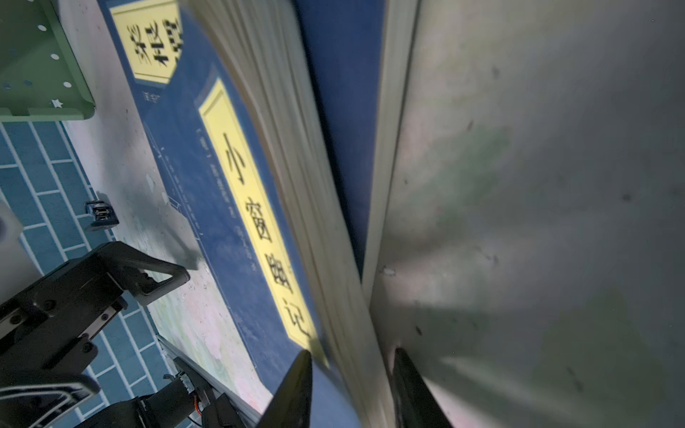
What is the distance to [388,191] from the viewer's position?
0.251 ft

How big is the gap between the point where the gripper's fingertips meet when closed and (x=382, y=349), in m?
0.02

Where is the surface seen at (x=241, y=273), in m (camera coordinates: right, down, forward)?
(-0.055, 0.024, 0.126)

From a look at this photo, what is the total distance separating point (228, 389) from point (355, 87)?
371 millimetres

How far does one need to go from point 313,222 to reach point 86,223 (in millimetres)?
804

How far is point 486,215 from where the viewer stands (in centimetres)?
6.1

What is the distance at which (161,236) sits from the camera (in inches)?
11.31

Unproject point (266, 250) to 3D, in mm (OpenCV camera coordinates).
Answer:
(-31, 10, 93)

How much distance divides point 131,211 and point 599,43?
47.8 centimetres

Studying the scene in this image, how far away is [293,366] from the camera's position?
0.275ft

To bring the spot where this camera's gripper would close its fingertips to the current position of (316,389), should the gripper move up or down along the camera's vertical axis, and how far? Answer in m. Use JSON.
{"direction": "down", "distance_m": 0.019}

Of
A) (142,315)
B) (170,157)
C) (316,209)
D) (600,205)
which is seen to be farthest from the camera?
(142,315)

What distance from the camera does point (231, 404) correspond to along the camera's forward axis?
316 mm

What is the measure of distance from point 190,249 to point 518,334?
0.26m

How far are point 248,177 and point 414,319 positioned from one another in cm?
7.4

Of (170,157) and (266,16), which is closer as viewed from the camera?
(266,16)

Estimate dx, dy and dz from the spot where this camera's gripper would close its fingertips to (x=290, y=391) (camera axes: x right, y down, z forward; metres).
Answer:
(-0.016, -0.003, -0.021)

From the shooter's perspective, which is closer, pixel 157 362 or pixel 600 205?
pixel 600 205

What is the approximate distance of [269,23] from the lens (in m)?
0.06

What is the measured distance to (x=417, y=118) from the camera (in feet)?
0.21

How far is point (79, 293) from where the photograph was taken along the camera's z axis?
0.635 feet

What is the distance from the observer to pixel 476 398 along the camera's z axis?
0.262 feet

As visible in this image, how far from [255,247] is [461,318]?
0.08m

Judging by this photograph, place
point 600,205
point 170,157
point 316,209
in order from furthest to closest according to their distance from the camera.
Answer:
1. point 170,157
2. point 316,209
3. point 600,205

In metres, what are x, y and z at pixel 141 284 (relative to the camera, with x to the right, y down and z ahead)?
(-0.189, 0.051, 0.221)

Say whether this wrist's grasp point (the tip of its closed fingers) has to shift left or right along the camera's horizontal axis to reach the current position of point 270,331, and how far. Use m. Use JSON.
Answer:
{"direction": "left", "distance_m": 0.040}

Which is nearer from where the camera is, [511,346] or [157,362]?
[511,346]
